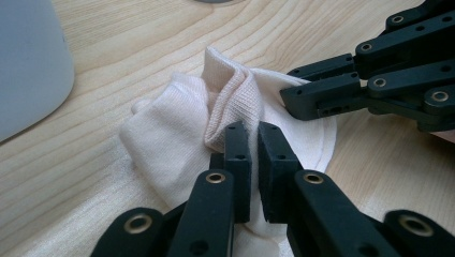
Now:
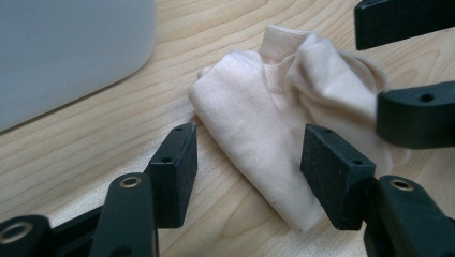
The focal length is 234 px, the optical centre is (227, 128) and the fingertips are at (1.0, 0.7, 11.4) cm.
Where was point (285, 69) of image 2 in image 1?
[223, 107]
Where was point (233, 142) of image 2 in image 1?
[175, 188]
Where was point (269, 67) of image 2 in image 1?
[213, 96]
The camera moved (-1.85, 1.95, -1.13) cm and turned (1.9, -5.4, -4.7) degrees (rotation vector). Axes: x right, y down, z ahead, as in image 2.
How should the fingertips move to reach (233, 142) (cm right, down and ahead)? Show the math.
Match in image 1: (175, 188)
Lens distortion: small
With the camera's turn undone = (175, 188) rotated by (-1.9, 5.4, 4.7) degrees = (192, 192)
Disparity in y = 192 - 142 = 50 px
Pixels from centre = 192 - 128 = 64 px
Depth = (focal length * move down - pixels from centre * move ahead) / disparity = (234 * 1.95 - 64 * (-1.13)) / 50 = (456.3 - (-72.32)) / 50 = 528.62 / 50 = 10.6 cm
Right of the camera = (x - centre x) * depth / focal length = (233 - 227) * 10.6 / 234 = 0.3 cm
Down from the camera = (y - centre y) * depth / focal length = (142 - 128) * 10.6 / 234 = 0.6 cm
From the fingertips = (right, down, depth) - fingertips = (0.3, 0.6, 10.6) - (1.0, 0.7, 11.4) = (-0.7, -0.1, -0.8) cm
Between the fingers? yes
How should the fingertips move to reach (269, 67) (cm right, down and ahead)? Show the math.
Match in image 1: (213, 96)
Lens distortion: small
With the camera's turn undone = (213, 96) rotated by (-1.9, 5.4, 4.7) degrees = (237, 104)
Disparity in y = 104 - 67 = 37 px
Pixels from centre = 104 - 128 = -24 px
Depth = (focal length * move down - pixels from centre * move ahead) / disparity = (234 * 1.95 - (-24) * (-1.13)) / 37 = (456.3 - 27.12) / 37 = 429.18 / 37 = 11.6 cm
Right of the camera = (x - centre x) * depth / focal length = (269 - 227) * 11.6 / 234 = 2.1 cm
Down from the camera = (y - centre y) * depth / focal length = (67 - 128) * 11.6 / 234 = -3.0 cm
From the fingertips = (right, down, depth) - fingertips = (2.1, -3.0, 11.6) - (1.0, 0.7, 11.4) = (1.1, -3.7, 0.2) cm
Between the fingers? no
